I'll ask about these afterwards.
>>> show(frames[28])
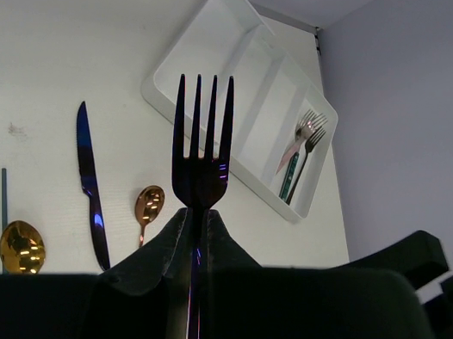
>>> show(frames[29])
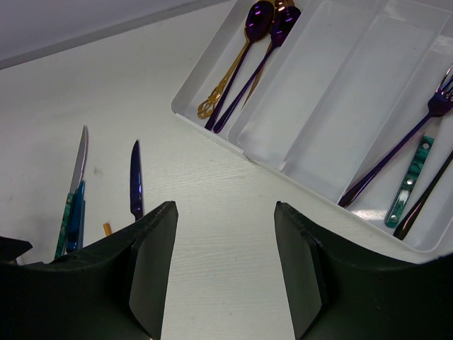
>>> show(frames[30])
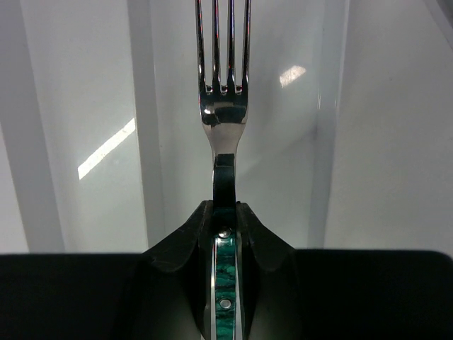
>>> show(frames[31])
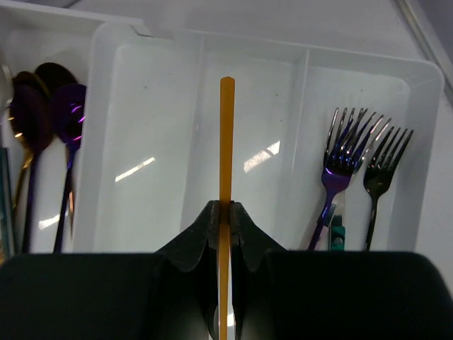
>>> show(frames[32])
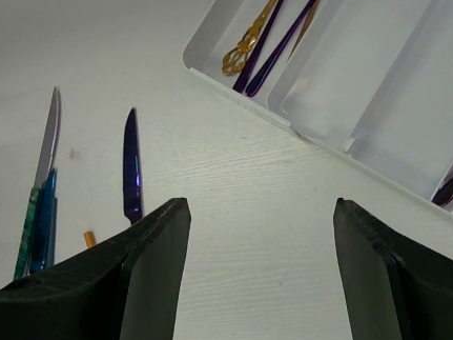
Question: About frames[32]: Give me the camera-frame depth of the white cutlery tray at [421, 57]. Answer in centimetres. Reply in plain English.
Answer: The camera's distance to the white cutlery tray at [421, 57] comes out to 35.0 cm.

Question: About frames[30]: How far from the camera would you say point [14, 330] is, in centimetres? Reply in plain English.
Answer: In camera coordinates, point [14, 330] has a depth of 2.9 cm.

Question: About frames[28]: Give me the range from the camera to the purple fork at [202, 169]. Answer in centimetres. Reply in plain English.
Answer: The range from the camera to the purple fork at [202, 169] is 13.5 cm.

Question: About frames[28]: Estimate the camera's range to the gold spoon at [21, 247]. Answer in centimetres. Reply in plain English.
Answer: The camera is separated from the gold spoon at [21, 247] by 32.6 cm.

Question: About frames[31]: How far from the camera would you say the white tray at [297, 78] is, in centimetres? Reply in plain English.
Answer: Measured from the camera, the white tray at [297, 78] is 23.5 cm away.

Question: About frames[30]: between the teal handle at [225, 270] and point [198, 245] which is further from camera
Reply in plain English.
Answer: Ranking the teal handle at [225, 270] and point [198, 245] by depth, the farther comes out as the teal handle at [225, 270].

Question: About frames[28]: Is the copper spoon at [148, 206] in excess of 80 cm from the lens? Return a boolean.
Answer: false

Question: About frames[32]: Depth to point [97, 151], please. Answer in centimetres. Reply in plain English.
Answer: The distance from the camera to point [97, 151] is 46.7 cm.

